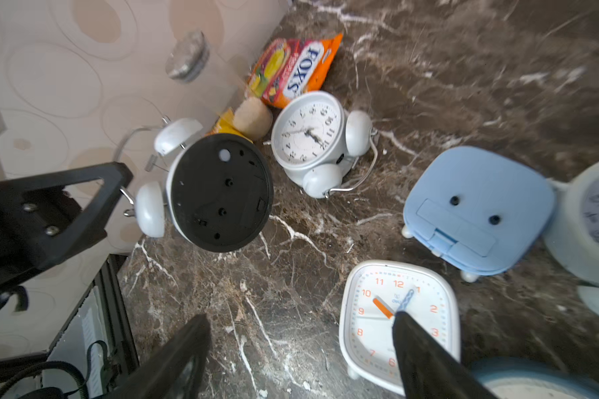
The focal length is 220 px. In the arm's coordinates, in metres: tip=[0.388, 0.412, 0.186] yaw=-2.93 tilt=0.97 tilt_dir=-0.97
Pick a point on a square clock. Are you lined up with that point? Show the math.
Square clock: pixel (371, 321)
Spot straight below the gripper: (370, 313)
Offset right in the image ≈ 0.001 m
Offset up in the image ≈ -0.006 m
Image right, in the arm's axes = (cos(yaw), sin(yaw)) = (cos(-2.93), sin(-2.93)) = (-0.978, -0.210)
Image up, in the arm's axes = (-sin(yaw), cos(yaw)) = (0.210, -0.978)
Move = offset right × image right + offset up × image up = 0.001 × (-0.978, -0.210) + (-0.006) × (0.210, -0.978) = (-0.002, 0.006) m
New position = tip + move = (0.388, 0.412) + (-0.002, 0.006) = (0.386, 0.418) m
Length of the move = √((-0.002)² + 0.006²) = 0.006 m
Lined up (within 0.02 m)? 0.006 < 0.02, so yes
